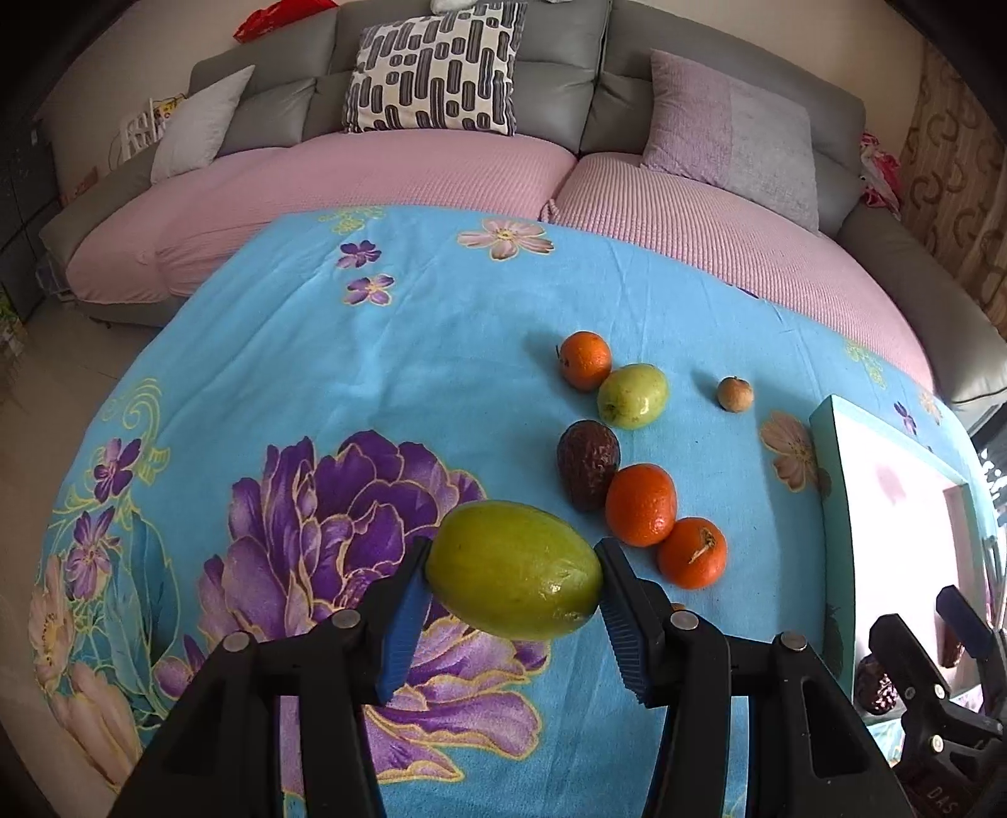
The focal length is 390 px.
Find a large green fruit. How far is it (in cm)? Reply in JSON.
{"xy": [513, 569], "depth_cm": 9.1}
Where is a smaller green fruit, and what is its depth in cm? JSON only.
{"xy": [631, 395], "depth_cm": 20.1}
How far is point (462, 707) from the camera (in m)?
0.133
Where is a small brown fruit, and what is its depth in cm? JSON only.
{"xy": [735, 393], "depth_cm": 22.4}
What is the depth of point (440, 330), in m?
0.247
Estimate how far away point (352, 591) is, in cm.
15.3
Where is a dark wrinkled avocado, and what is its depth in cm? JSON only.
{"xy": [587, 462], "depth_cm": 17.7}
